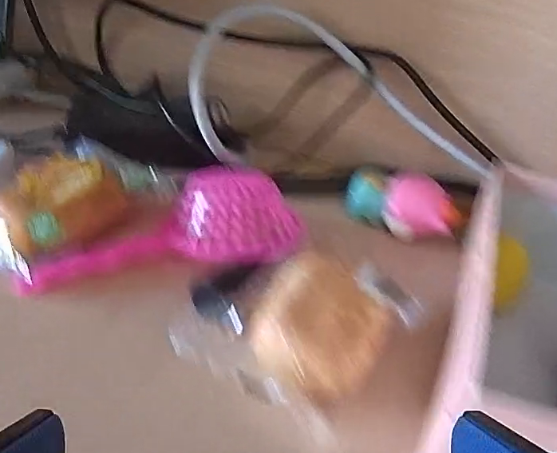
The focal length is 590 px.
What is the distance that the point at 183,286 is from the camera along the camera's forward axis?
0.988 ft

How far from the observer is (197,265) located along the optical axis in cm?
31.6

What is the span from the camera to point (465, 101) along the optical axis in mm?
370

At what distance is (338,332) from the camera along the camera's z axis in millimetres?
251

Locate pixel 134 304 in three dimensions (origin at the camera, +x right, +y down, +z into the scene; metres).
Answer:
(-0.071, 0.038, 0.285)

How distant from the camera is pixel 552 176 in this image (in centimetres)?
37.0

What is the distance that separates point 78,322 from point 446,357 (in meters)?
0.183

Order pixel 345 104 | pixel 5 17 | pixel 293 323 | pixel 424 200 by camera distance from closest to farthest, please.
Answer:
1. pixel 293 323
2. pixel 5 17
3. pixel 424 200
4. pixel 345 104

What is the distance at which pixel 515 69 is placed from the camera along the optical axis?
13.69 inches

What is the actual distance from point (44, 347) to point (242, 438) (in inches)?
3.94

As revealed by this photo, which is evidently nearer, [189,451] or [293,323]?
[189,451]

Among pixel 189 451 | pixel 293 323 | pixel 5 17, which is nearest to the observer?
pixel 189 451

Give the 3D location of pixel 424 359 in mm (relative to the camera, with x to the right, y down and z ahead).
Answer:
(74, 65, 286)

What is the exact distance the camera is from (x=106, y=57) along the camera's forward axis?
44.9 cm

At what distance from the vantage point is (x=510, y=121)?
0.365 m

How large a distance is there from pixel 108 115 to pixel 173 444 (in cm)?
23.7

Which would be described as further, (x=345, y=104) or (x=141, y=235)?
(x=345, y=104)

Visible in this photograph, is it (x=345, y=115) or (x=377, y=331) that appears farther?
(x=345, y=115)

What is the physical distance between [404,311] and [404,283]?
37 millimetres

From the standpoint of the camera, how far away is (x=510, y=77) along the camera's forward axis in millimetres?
351

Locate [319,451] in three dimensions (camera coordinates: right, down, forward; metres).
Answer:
(0.017, 0.091, 0.231)

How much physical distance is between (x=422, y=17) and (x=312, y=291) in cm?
20.0

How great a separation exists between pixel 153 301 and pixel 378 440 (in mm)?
128
